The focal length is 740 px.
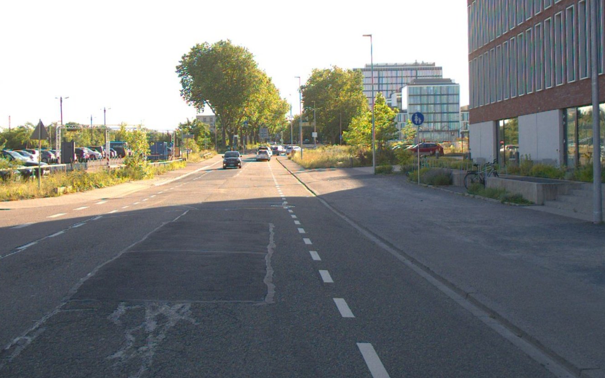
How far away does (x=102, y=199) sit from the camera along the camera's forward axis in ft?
92.5

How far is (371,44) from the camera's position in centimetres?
4784

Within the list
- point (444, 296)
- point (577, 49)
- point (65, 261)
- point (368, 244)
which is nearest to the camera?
point (444, 296)

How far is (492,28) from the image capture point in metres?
42.2

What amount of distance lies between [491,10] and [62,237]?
110 feet

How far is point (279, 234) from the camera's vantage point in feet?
48.5

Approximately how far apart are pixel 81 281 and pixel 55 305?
4.88ft

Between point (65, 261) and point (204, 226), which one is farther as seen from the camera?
point (204, 226)

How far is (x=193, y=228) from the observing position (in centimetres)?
1497

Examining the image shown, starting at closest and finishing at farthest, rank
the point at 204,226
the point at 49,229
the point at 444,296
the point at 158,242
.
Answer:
1. the point at 444,296
2. the point at 158,242
3. the point at 204,226
4. the point at 49,229

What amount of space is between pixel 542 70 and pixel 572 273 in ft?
85.8

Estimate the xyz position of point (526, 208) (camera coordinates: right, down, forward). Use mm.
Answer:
(6244, 525, 20781)

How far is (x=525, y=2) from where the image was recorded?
1426 inches

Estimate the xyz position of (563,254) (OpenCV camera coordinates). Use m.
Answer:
(4.08, 0.96, 11.71)

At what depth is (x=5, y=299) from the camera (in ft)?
26.2

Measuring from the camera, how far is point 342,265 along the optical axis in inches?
425

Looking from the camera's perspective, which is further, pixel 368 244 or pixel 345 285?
pixel 368 244

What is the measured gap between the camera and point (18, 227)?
58.1 feet

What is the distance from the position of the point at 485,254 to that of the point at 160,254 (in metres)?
5.07

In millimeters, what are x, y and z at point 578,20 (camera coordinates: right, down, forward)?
(11030, -6408, 29544)

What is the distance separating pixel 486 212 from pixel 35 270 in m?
12.9

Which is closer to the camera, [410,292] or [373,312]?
[373,312]

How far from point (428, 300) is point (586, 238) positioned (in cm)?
668
